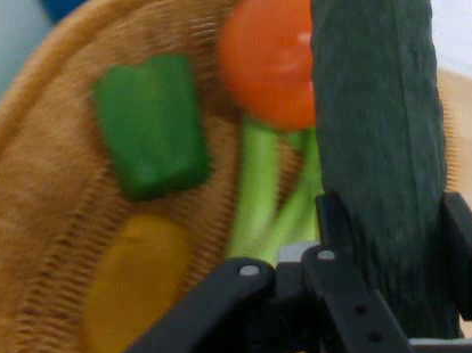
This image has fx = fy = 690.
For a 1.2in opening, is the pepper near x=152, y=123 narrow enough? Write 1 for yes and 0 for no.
0

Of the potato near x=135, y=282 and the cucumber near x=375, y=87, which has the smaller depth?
The cucumber, by the look of it.

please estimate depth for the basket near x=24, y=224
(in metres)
Its depth is about 0.434m.

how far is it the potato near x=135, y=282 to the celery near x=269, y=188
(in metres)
~0.102m

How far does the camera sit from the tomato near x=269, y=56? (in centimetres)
Looks like 39.8cm.

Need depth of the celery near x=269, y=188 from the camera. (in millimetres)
Estimated at 442mm.

